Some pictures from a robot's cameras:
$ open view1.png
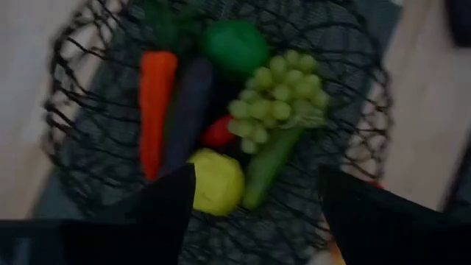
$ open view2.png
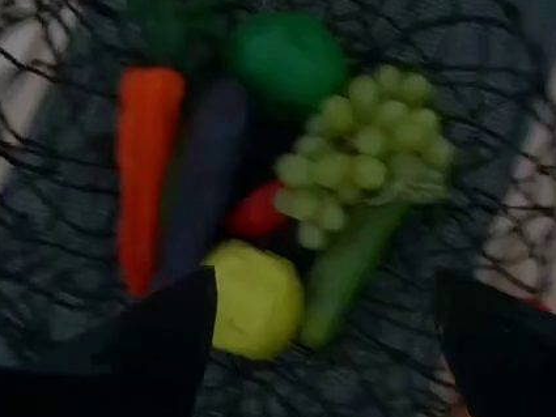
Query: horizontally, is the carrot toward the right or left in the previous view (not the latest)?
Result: left
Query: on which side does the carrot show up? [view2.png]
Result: left
